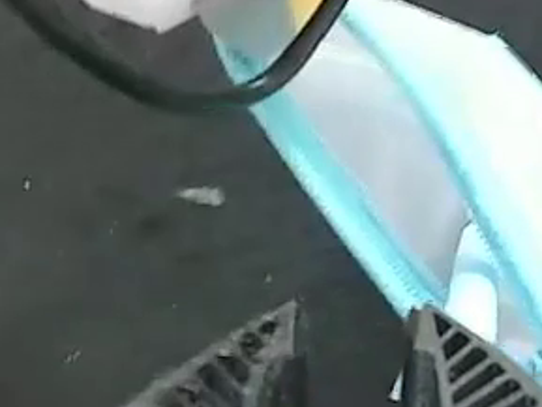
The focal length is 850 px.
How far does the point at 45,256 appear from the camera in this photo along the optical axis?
318 mm

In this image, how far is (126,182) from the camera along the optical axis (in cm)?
33.4

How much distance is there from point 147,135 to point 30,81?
0.054 metres

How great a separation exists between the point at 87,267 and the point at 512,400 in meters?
0.233

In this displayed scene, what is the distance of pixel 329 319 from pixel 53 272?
0.099 m

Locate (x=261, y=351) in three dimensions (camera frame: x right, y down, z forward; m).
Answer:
(-0.001, 0.021, 0.122)

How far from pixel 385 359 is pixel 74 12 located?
0.201 metres

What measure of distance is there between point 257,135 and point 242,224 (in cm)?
4.1

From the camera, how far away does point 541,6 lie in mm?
390

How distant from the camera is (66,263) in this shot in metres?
0.316

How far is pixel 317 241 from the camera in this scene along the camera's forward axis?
0.324 m

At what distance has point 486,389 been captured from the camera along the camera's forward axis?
10.5 centimetres

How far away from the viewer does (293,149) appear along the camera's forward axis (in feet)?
0.681

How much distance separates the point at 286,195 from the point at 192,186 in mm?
36

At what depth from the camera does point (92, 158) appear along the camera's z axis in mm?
339

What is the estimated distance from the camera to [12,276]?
12.34 inches

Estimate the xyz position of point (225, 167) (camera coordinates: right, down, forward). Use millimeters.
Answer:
(-18, -14, 338)

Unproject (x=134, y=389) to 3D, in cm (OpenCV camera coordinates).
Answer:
(-4.5, 6.2, 29.4)
